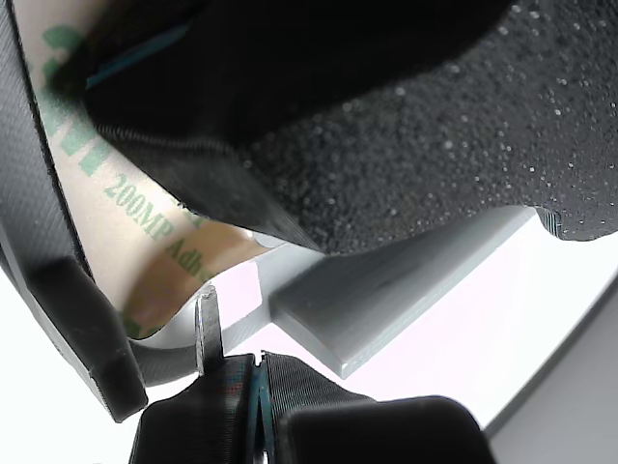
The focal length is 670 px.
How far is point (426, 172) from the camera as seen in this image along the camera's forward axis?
69mm

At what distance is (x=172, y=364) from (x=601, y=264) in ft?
1.902

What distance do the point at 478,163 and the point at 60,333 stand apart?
5.6cm

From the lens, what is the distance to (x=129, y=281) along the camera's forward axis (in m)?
0.103

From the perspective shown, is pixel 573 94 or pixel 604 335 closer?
pixel 573 94

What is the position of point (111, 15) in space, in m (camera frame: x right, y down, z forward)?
(-0.026, -0.029, 0.075)

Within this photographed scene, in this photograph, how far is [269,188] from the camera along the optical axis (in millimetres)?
66

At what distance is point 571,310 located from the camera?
2.002 feet

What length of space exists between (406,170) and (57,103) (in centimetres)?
4.4

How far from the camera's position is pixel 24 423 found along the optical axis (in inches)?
6.75

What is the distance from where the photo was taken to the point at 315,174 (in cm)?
6.5

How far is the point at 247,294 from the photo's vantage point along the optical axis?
0.128m

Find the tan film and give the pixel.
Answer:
(145, 232)

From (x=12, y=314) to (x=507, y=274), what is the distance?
316 millimetres

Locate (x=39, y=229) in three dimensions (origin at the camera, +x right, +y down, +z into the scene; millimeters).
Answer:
(-39, -3, 86)

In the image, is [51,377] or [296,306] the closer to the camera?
[296,306]

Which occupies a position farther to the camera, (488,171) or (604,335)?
(604,335)

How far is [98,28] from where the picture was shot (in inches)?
2.95
